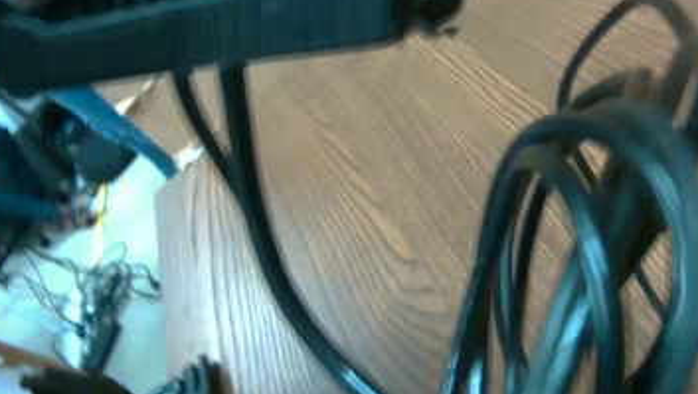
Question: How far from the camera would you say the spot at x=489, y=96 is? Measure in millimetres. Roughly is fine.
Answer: 594 mm.

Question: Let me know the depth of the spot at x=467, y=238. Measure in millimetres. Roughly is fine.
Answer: 491 mm.

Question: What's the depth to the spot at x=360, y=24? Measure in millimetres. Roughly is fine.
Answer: 78 mm.

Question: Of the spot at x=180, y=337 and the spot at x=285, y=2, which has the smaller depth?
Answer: The spot at x=285, y=2.

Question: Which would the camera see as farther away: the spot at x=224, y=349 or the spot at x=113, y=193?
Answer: The spot at x=113, y=193.

